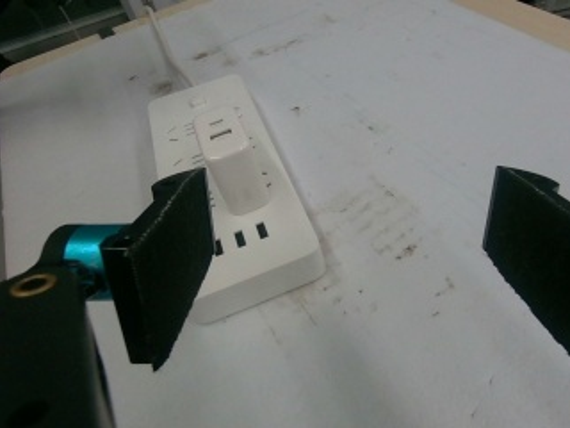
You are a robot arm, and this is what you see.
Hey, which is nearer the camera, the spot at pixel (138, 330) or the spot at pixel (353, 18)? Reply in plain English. Closer: the spot at pixel (138, 330)
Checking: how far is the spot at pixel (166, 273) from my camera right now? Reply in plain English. Estimated at 87 mm.
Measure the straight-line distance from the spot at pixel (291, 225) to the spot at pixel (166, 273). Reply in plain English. It's about 150 mm.
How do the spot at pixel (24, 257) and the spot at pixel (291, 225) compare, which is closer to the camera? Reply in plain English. The spot at pixel (291, 225) is closer.
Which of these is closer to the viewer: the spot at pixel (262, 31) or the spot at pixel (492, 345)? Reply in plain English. Should be the spot at pixel (492, 345).
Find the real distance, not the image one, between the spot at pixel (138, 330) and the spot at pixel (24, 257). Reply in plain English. Best guess: 279 mm.
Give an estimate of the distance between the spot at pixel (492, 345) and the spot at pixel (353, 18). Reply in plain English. The distance is about 395 mm.
